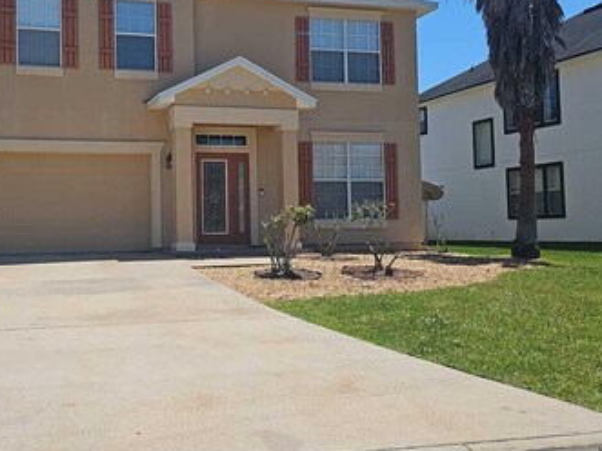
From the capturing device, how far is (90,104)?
61.1ft

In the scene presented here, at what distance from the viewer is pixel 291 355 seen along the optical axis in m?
9.10

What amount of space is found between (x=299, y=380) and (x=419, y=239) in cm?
1463

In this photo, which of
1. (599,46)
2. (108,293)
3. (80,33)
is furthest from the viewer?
(599,46)

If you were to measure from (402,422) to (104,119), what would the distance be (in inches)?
536

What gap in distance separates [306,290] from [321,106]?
8174 mm

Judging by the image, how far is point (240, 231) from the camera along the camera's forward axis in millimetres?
20231

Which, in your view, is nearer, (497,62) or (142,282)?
(142,282)

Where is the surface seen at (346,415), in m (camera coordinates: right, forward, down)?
(0.35, 6.91, 1.49)

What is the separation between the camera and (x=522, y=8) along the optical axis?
20097mm

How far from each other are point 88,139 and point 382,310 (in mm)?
9276

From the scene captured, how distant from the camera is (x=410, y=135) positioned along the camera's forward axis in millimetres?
21963

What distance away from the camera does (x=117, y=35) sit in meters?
19.0

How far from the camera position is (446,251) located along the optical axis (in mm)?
22521

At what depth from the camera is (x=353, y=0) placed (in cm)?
2113

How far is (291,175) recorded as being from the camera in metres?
19.7

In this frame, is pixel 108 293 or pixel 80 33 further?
pixel 80 33

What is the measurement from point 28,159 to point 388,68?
921cm

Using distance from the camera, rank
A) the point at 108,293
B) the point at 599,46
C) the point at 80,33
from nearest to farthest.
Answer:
the point at 108,293
the point at 80,33
the point at 599,46

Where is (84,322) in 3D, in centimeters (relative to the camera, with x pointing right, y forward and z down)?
(-277, 1088, 125)

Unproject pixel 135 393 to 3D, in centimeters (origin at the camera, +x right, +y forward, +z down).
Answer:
(-143, 742, 146)

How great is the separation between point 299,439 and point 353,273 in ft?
31.4
